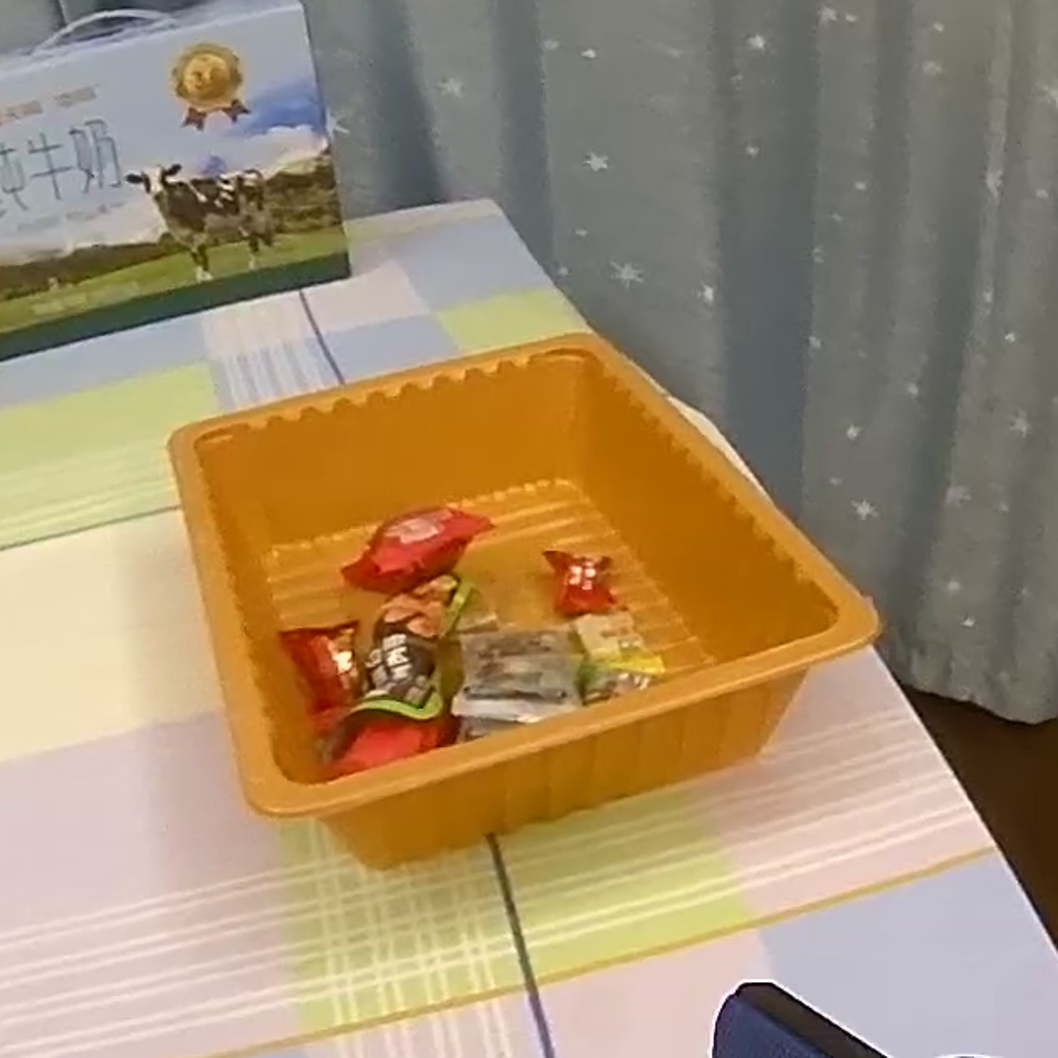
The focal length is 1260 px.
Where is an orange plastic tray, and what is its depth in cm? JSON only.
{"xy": [549, 440], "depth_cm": 59.9}
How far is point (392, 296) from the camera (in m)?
0.822
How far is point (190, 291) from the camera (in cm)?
84.3
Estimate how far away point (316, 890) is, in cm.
43.2
